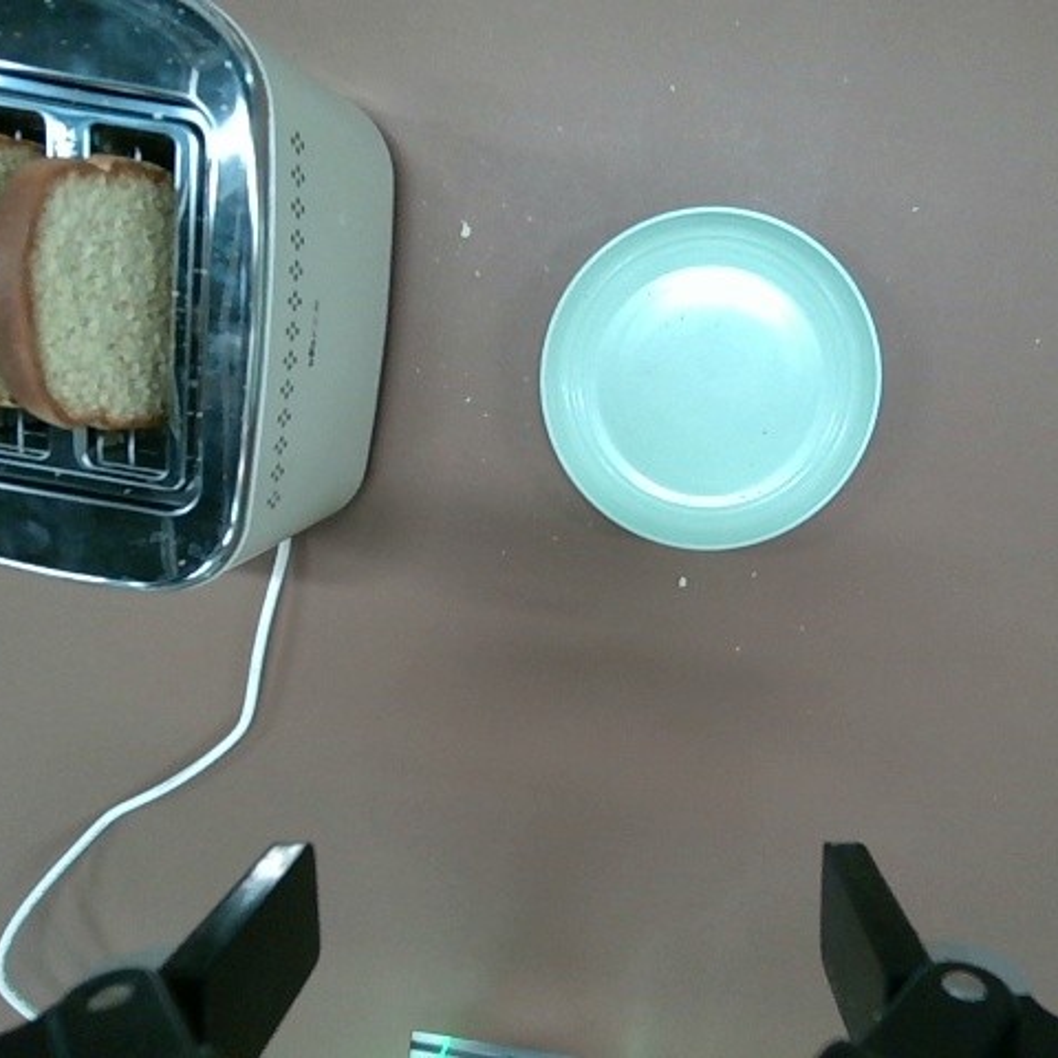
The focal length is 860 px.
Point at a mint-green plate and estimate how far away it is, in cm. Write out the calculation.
Position in the image: (710, 362)
Edge pixels: (541, 378), (880, 378)
Size in pixels = 880 - 541 = 339 px
Real size ~ 19.9 cm
Depth = focal length * real size / size in pixels = 860 * 19.9 / 339 = 50.5 cm
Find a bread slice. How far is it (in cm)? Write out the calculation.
Position in the image: (82, 225)
Edge pixels: (81, 159), (81, 424)
Size in pixels = 424 - 159 = 265 px
Real size ~ 9.9 cm
Depth = focal length * real size / size in pixels = 860 * 9.9 / 265 = 32.1 cm
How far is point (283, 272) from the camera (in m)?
0.36
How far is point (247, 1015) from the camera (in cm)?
12.3
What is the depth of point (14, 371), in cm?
31.1
